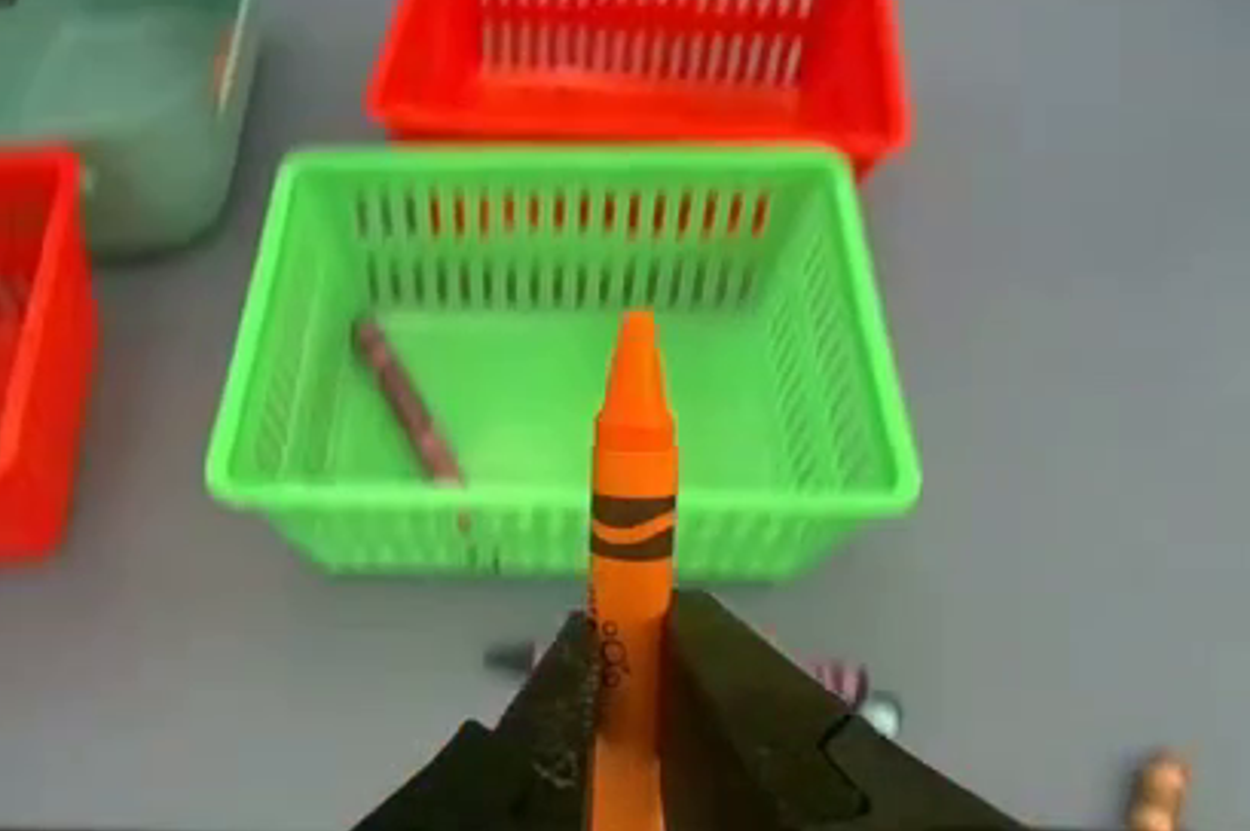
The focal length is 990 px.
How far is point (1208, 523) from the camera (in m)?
0.260
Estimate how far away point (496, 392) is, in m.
0.291
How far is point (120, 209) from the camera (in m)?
0.305
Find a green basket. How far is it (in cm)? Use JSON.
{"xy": [493, 242], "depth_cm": 28.6}
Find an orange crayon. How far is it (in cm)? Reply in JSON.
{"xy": [637, 456], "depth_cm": 9.4}
